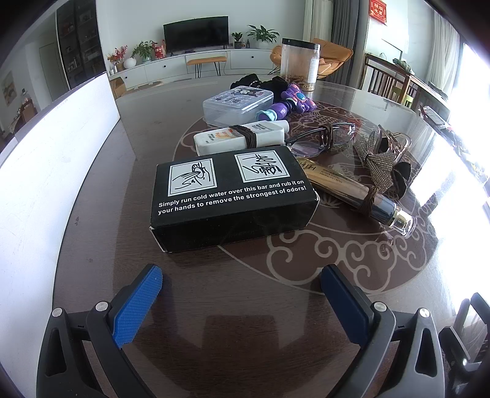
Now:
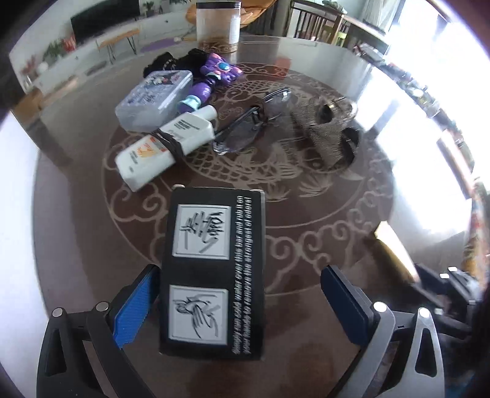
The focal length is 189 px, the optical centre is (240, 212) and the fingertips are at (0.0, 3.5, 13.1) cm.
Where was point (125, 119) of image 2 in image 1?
[210, 112]
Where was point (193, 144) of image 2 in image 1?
[266, 139]
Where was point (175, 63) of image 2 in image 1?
[260, 84]
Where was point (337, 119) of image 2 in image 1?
[392, 149]
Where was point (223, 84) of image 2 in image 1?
[298, 112]
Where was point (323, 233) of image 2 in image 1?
[367, 246]
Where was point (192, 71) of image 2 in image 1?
[274, 93]
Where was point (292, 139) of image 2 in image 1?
[351, 165]
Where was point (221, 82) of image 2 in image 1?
[297, 109]
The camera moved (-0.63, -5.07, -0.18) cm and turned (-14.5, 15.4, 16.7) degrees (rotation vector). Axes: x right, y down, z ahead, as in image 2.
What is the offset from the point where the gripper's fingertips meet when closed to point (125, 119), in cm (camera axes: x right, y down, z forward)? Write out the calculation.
In image 1: (210, 112)
Lens distortion: too large to triangulate
Depth by eye ≈ 15.3 cm
Right of the camera ≈ -11.9 cm
Down from the camera ≈ -9.6 cm
From the fingertips = (right, down, depth) - fingertips = (-11.9, -9.6, 15.3) - (0.0, 3.5, 13.1) = (-11.9, -13.1, 2.2) cm
If I closed now, would that point be between the fingertips? no
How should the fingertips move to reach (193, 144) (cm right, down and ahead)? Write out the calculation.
In image 1: (266, 139)
Lens distortion: small
Without the rotation = (266, 139) rotated by (14.5, -15.4, -16.7) degrees = (182, 78)
Disparity in y = 78 - 144 = -66 px
Pixels from centre = 78 - 212 = -134 px
Depth = (focal length * move down - pixels from centre * move ahead) / disparity = (189 * (-5.07) - (-134) * (-0.18)) / (-66) = (-958.23 - 24.12) / (-66) = -982.35 / (-66) = 14.9 cm
Right of the camera ≈ -4.0 cm
Down from the camera ≈ -5.7 cm
From the fingertips = (right, down, depth) - fingertips = (-4.0, -5.7, 14.9) - (0.0, 3.5, 13.1) = (-4.0, -9.2, 1.8) cm
If I closed now, would that point be between the fingertips? no
